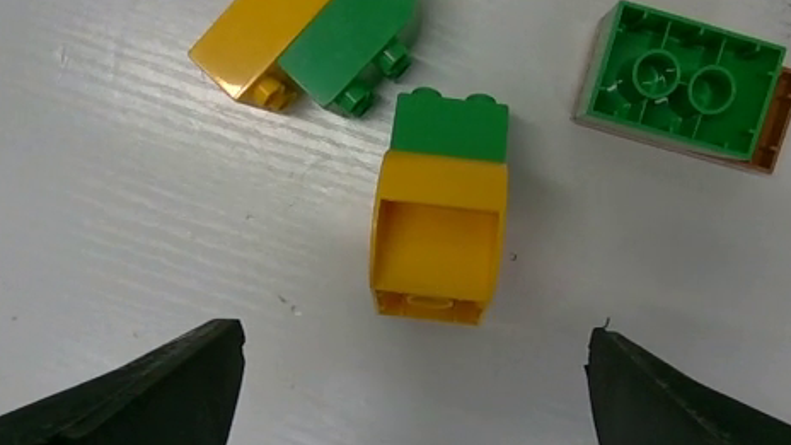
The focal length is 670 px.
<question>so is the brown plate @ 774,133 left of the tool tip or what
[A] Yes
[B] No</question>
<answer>B</answer>
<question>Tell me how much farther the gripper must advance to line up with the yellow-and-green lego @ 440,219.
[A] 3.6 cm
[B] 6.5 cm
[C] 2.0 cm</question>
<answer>A</answer>
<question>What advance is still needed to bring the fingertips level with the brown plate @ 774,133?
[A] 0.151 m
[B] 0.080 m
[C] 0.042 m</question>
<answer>B</answer>
